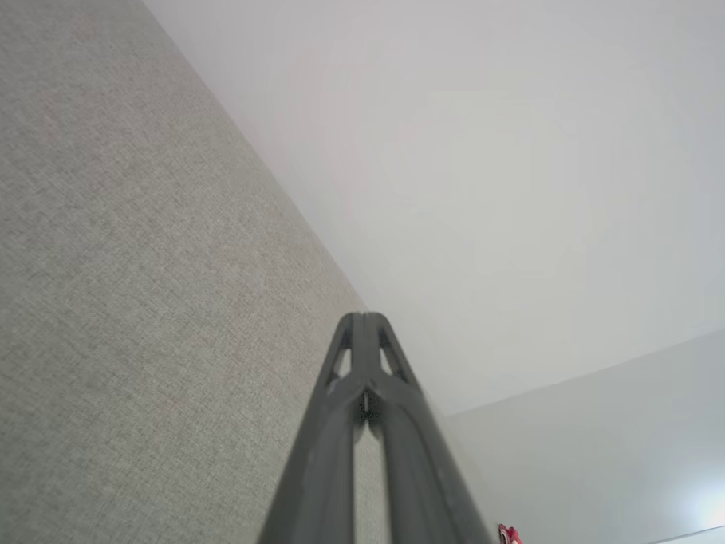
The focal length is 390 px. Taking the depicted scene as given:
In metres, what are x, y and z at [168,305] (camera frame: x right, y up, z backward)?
(-0.098, -0.017, -0.195)

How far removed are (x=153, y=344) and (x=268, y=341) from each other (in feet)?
0.255

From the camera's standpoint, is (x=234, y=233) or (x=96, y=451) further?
(x=234, y=233)

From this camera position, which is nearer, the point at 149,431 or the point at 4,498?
the point at 4,498

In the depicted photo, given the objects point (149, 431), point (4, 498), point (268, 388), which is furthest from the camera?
point (268, 388)

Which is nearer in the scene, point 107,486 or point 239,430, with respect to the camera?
point 107,486

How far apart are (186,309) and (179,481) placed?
0.081 meters

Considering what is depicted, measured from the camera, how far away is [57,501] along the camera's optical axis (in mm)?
130

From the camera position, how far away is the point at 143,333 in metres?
0.178

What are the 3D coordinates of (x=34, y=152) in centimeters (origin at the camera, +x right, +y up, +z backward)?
(-14.5, 5.3, -16.6)

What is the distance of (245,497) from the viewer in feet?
0.630

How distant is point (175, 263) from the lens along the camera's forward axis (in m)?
0.210

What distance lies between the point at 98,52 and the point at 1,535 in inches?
9.84

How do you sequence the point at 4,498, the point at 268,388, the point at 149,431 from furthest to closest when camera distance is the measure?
the point at 268,388 → the point at 149,431 → the point at 4,498

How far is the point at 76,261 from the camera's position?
16.4 cm

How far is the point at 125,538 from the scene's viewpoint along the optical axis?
0.144 m

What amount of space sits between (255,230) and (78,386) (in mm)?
164

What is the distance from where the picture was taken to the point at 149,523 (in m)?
0.152

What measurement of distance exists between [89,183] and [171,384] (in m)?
0.104

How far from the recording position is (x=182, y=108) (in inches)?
11.03

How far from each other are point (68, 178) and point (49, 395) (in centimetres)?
9.9

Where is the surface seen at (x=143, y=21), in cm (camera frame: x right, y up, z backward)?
(-17.0, 19.4, -29.0)

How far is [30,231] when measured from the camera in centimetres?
15.2
